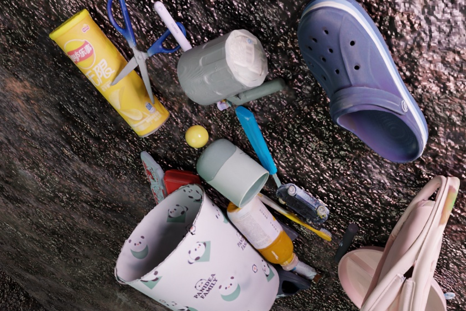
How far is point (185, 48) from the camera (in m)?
0.74
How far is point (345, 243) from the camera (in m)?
0.96
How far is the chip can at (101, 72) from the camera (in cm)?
84.9
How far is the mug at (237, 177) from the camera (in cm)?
90.2
